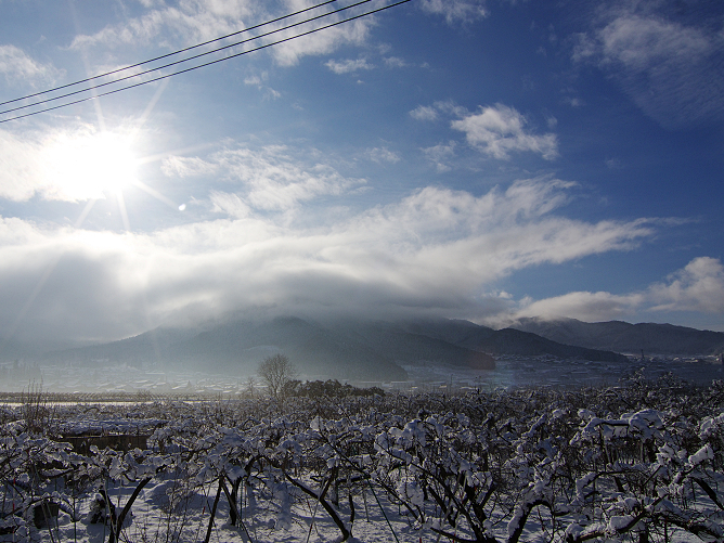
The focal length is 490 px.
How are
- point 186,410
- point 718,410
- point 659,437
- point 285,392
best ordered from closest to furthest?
point 659,437, point 718,410, point 186,410, point 285,392

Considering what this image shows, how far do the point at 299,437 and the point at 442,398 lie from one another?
27606 mm

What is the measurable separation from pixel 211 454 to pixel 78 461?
9.72ft

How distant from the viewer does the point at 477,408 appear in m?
22.2

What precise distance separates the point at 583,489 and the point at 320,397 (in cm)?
5066

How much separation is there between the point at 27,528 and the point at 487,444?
834 centimetres

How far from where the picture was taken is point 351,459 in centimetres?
922

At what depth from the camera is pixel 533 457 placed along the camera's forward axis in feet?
27.5

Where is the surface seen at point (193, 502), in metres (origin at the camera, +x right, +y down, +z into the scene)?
(-4.87, 6.63, 13.42)

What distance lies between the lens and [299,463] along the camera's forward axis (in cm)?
1199

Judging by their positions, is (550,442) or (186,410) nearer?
(550,442)

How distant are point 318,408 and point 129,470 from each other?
29164 mm

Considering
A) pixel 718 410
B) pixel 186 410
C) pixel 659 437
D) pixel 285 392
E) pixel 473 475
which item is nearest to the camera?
pixel 659 437

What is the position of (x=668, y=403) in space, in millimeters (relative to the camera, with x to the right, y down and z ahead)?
(14031, 6319, 25441)

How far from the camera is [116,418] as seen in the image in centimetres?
2493

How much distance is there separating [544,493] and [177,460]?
20.0ft

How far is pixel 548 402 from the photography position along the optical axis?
33.1 m

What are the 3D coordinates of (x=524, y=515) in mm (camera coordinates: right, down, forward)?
(2046, 3231, 6836)

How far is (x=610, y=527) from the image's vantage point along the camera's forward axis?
17.4 ft

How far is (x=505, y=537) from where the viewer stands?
9.70 meters

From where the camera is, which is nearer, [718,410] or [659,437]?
[659,437]

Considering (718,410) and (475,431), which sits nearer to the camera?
(475,431)

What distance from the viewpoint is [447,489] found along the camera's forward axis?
24.5 feet
